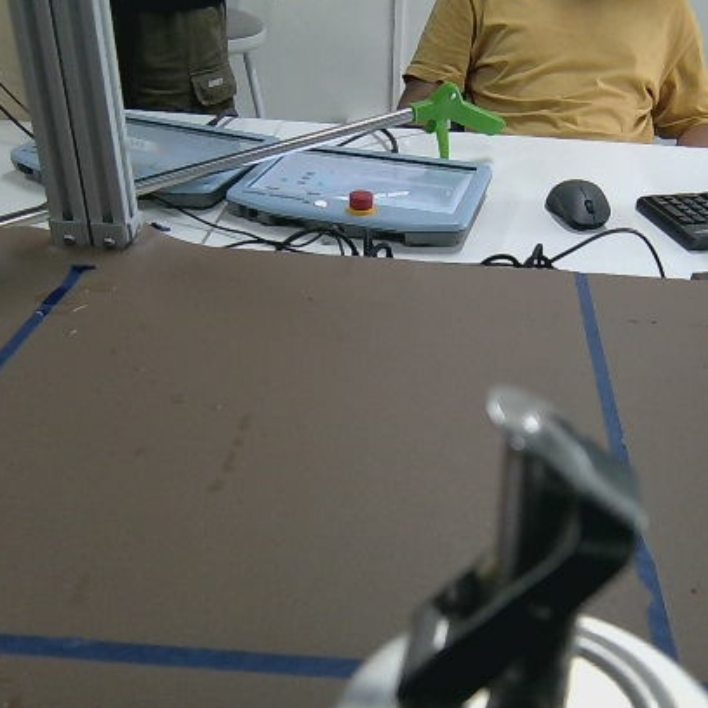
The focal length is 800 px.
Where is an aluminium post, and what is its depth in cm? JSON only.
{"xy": [77, 110], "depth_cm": 59.0}
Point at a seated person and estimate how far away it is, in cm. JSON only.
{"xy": [573, 39], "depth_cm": 143.7}
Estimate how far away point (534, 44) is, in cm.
143.8
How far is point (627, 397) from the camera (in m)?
0.532
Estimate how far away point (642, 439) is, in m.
0.495
